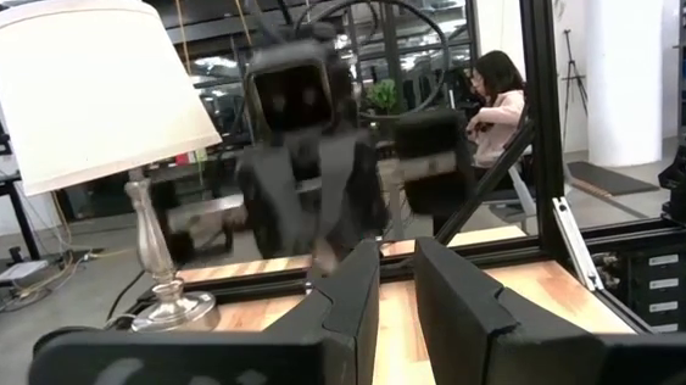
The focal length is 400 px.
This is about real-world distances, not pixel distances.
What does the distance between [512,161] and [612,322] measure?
0.851 ft

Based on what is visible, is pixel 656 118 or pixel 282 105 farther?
pixel 656 118

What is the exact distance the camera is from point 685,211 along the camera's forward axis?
62.3cm

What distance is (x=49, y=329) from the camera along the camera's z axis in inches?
103.53

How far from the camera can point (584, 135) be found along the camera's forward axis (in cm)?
417.6

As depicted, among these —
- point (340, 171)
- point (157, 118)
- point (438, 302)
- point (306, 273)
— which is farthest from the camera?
point (306, 273)

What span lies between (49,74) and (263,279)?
446 mm

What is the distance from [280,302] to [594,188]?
364.7 cm

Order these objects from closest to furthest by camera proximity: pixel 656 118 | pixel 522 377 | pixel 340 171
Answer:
1. pixel 522 377
2. pixel 340 171
3. pixel 656 118

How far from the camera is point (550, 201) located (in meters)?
0.616

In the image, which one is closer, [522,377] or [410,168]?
[522,377]

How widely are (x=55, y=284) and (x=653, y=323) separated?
412.2cm

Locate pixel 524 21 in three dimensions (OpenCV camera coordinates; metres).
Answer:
(0.275, -0.259, 0.577)

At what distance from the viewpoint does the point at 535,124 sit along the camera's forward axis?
1.945ft

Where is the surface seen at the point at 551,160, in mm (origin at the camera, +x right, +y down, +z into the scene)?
(328, -51, 601)

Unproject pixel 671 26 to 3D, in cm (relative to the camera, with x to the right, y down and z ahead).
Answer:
(312.0, -157.8, 352.9)

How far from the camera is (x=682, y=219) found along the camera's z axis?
62.9 centimetres

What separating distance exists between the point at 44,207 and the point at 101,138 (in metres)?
5.222

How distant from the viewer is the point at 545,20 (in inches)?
22.14

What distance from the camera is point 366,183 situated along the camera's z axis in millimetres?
223

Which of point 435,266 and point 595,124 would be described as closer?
point 435,266

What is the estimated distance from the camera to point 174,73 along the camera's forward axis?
0.549 metres

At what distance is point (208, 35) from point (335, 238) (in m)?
4.936
